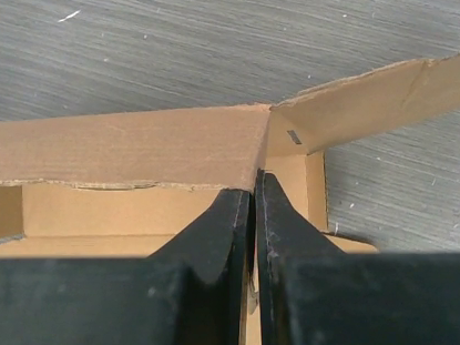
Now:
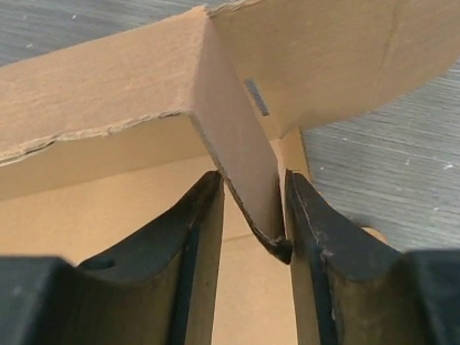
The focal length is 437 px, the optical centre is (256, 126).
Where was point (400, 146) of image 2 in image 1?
[427, 168]
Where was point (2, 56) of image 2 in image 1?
[83, 67]
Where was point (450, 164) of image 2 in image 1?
out of view
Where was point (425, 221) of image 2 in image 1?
[445, 235]
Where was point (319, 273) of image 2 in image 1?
on the gripper
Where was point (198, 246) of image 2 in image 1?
on the gripper
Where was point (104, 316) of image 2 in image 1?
on the gripper
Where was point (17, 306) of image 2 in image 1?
on the gripper
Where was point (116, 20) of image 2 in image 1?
[182, 41]
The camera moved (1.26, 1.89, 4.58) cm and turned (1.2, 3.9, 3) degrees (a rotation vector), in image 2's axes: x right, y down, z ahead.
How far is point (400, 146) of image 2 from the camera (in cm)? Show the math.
Same point in image 1: (427, 168)
Lens distortion: small
Corrected for the turn = (427, 168) rotated by (-1.2, -3.9, -3) degrees = (396, 168)
Parallax in y = 168 - 146 = 22 px
Pixels from centre = 168 - 126 = 42 px
Depth = (focal length * move down - pixels from centre * move ahead) / parallax = (437 * 1.89 - 42 * 4.58) / 22 = (825.93 - 192.36) / 22 = 633.57 / 22 = 28.8 cm
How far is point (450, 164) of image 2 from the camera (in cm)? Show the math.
Same point in image 1: out of view, so can't triangulate
Estimated depth ~ 28.2 cm
